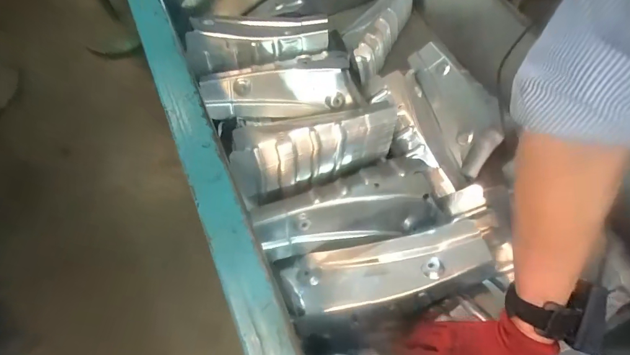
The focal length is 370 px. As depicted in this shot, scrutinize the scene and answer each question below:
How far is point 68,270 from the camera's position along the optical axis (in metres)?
1.61

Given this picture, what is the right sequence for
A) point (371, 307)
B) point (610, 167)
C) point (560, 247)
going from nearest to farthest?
point (610, 167) → point (560, 247) → point (371, 307)

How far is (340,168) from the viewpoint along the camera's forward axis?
0.69 meters

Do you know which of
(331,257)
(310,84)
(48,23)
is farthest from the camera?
(48,23)

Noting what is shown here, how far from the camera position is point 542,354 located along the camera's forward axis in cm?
36.9

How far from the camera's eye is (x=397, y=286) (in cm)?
52.2

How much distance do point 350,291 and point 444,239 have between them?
156 mm

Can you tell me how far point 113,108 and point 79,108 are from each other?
5.01 inches

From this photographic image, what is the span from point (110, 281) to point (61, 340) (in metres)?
0.29

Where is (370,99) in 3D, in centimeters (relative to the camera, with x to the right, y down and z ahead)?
(11.7, -16.5, 78.4)

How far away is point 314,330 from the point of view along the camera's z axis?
0.52 meters

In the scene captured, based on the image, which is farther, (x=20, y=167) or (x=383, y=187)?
(x=20, y=167)

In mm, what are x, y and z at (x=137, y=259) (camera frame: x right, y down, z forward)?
(-860, 399, 1799)

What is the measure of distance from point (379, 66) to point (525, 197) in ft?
2.29

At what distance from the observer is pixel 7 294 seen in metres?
1.44

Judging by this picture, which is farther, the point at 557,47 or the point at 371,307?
the point at 371,307

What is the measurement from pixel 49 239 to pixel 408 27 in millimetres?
1643

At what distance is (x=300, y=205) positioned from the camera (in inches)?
23.14

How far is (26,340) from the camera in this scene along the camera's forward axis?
1.44 meters

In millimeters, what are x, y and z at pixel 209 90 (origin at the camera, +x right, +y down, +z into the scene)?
(-215, -178, 756)

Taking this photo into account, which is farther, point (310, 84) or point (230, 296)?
point (310, 84)

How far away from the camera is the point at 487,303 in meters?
0.53

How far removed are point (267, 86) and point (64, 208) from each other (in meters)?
1.40
